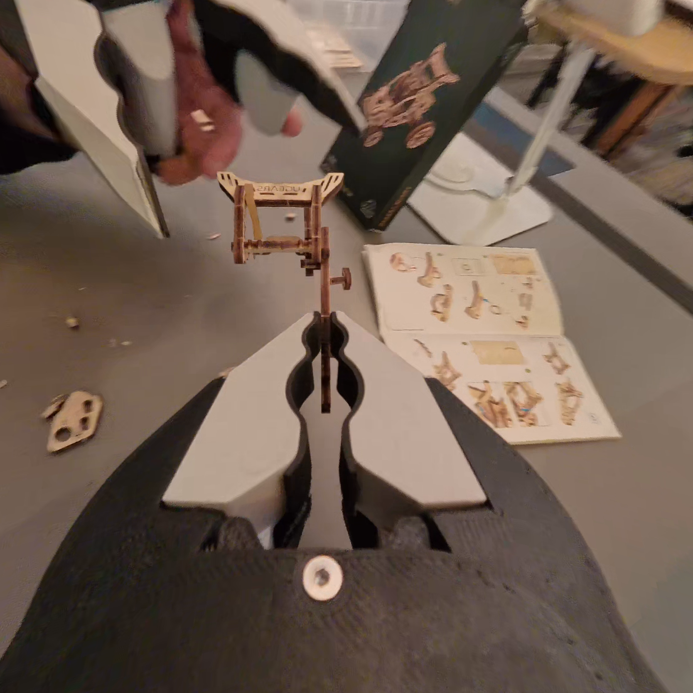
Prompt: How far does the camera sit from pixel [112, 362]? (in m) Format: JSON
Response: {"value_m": 0.195}

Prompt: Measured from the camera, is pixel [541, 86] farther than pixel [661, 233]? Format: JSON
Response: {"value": true}

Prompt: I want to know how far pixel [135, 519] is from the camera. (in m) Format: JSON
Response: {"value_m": 0.058}

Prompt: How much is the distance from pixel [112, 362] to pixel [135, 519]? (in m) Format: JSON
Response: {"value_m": 0.175}

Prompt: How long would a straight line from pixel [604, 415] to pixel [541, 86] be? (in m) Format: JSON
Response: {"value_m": 2.083}

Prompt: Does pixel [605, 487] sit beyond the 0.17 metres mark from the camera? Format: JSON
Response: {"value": true}

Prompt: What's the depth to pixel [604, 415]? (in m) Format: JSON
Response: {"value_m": 0.258}

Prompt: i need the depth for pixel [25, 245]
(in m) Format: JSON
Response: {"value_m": 0.223}

